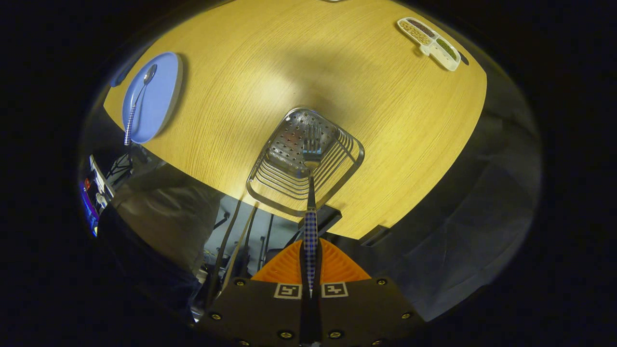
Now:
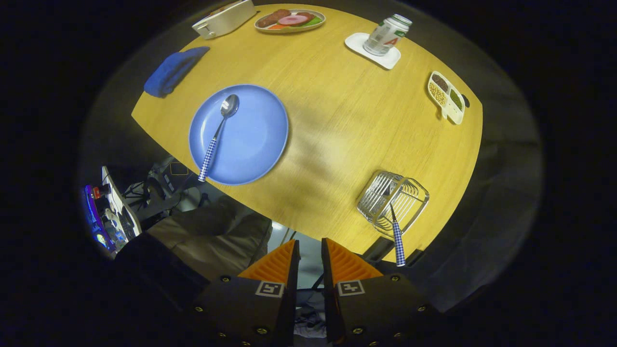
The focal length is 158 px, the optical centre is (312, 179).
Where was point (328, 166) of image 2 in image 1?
[226, 106]
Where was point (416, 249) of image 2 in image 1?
[379, 226]
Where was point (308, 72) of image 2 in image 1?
[226, 21]
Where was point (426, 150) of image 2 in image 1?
[393, 86]
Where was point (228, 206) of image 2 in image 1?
hidden
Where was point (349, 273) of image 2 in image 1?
on the gripper
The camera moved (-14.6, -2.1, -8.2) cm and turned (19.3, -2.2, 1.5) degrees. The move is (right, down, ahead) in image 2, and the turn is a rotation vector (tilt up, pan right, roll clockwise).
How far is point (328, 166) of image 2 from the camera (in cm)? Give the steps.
Match in image 1: (226, 106)
Lens distortion: too large to triangulate
Depth ≈ 29.4 cm
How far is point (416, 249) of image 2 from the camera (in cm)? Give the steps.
Match in image 1: (379, 226)
Lens distortion: too large to triangulate
Depth ≈ 35.7 cm
